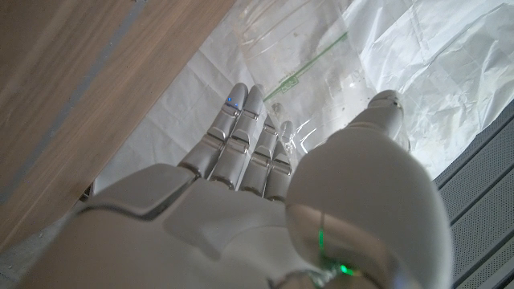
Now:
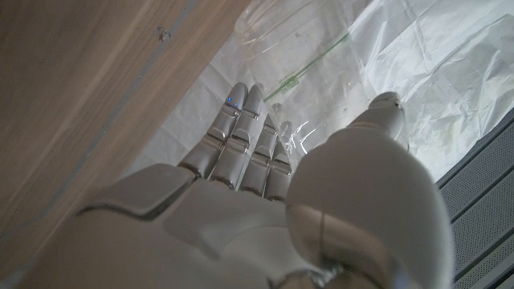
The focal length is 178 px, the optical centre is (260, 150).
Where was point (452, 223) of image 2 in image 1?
[452, 225]
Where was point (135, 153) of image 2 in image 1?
[117, 143]
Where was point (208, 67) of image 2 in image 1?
[197, 54]
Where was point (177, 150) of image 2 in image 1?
[163, 141]
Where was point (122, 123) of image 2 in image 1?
[95, 100]
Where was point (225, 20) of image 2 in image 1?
out of view
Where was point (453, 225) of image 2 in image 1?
[453, 227]
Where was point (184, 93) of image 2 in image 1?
[171, 80]
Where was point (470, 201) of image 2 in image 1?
[469, 202]
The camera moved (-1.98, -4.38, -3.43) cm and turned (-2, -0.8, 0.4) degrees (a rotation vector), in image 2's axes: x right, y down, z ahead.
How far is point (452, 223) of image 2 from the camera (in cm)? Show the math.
Match in image 1: (452, 225)
Lens distortion: small, but non-square pixels can throw off triangulation
Depth by eye ≈ 105.1 cm
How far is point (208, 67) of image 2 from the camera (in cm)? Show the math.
Match in image 1: (197, 54)
Lens distortion: small, but non-square pixels can throw off triangulation
Depth by eye ≈ 55.5 cm
